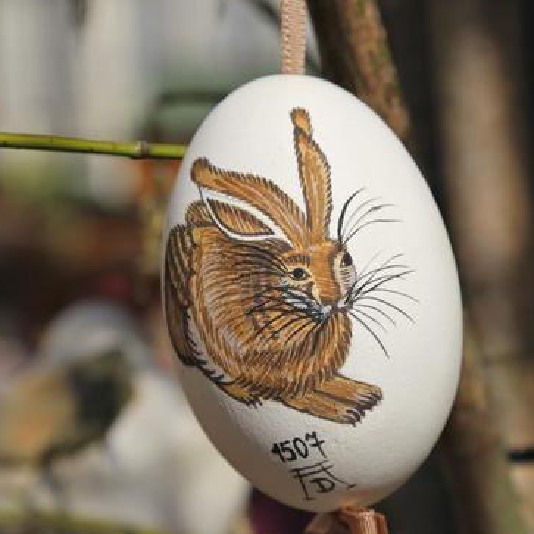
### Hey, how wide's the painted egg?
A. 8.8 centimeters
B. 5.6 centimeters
B

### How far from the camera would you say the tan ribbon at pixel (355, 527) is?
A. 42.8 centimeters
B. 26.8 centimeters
A

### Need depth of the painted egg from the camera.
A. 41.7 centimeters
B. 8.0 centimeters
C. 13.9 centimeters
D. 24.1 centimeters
A

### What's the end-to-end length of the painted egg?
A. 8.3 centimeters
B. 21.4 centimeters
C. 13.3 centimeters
A

